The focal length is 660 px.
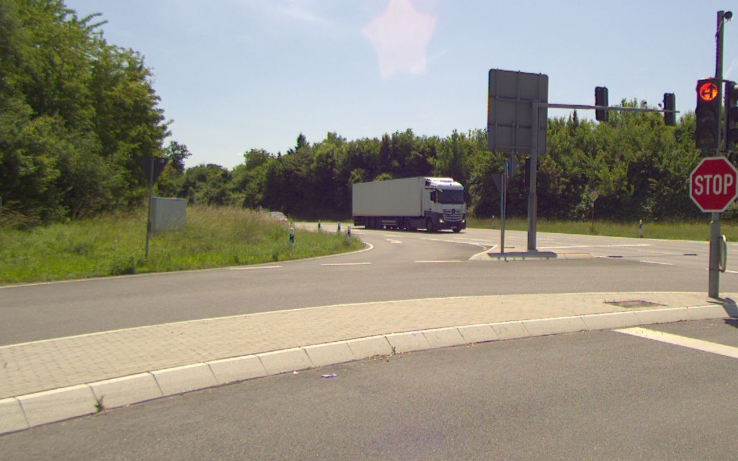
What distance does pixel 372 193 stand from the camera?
57238 mm

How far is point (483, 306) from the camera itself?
29.4ft

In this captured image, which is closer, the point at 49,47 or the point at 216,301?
the point at 216,301

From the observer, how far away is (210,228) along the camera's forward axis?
23827 mm

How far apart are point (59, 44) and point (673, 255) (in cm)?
2275

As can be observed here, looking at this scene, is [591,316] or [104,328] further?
[591,316]

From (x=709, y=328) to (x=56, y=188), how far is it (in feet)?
66.5

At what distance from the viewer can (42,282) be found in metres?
13.5

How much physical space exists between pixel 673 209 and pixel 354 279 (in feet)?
149

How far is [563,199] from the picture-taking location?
58.8 meters

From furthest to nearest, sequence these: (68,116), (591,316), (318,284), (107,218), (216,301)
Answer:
(68,116), (107,218), (318,284), (216,301), (591,316)

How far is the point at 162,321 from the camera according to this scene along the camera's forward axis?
8069mm

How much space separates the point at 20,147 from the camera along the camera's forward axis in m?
19.9

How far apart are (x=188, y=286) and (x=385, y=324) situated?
6154 millimetres

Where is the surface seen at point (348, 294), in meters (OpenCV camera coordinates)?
(-0.33, 1.07, 11.60)

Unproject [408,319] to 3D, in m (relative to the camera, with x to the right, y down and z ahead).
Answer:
(0.48, 1.02, 7.86)

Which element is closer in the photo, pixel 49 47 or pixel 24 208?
pixel 24 208

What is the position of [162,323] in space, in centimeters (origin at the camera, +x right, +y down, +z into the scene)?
(-244, 106, 803)

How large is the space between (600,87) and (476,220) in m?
34.2

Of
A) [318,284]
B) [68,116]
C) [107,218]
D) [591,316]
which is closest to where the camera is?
[591,316]

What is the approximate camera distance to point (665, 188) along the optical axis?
52.2 meters

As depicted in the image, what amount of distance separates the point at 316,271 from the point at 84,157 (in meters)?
11.6

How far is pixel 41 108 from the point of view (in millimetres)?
23732
